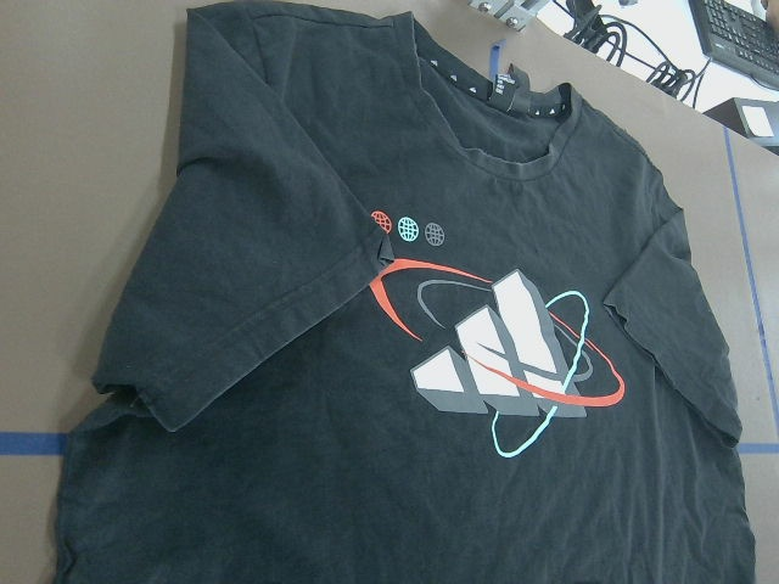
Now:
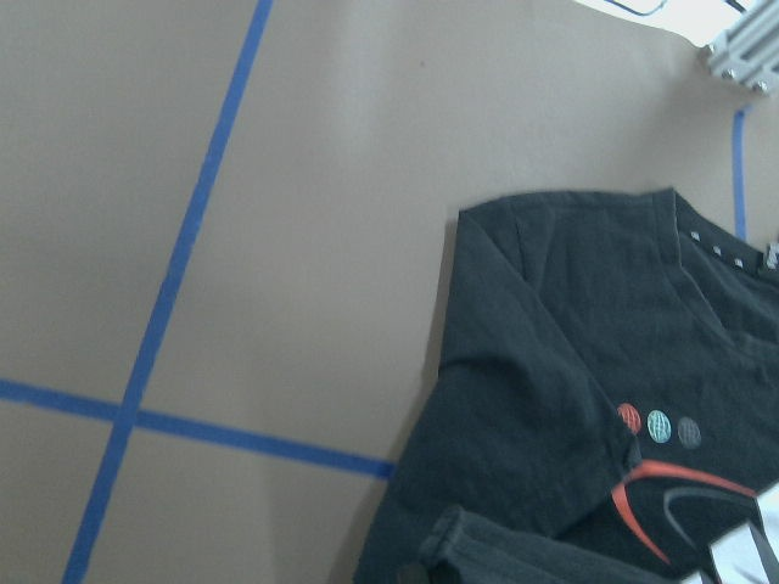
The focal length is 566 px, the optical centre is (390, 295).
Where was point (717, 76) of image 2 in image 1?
[475, 7]
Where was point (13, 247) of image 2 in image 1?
out of view
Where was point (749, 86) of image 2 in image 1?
[503, 21]
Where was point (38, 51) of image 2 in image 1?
out of view
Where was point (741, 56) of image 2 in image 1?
out of view
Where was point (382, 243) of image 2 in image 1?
[118, 180]
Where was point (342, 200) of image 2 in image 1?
[57, 126]
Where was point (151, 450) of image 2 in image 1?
out of view
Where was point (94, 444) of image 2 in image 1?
out of view
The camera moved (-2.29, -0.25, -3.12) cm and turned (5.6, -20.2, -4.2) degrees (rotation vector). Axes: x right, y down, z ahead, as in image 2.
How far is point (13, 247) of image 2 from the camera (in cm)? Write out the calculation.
Same point in image 1: out of view, so can't triangulate
Depth: about 31.6 cm
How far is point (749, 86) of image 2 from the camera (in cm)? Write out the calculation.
Same point in image 1: (503, 21)
Lens distortion: small
Corrected for the turn = (503, 21) rotated by (-5.6, 20.2, 4.2) degrees = (747, 69)
Shift in y = 69 - 86 = -17 px
Pixels from centre = 69 - 295 = -226 px
Depth = (focal length * move down - pixels from centre * move ahead) / shift = (566 * (-0.25) - (-226) * (-3.12)) / (-17) = (-141.5 - 705.12) / (-17) = -846.62 / (-17) = 49.8 cm
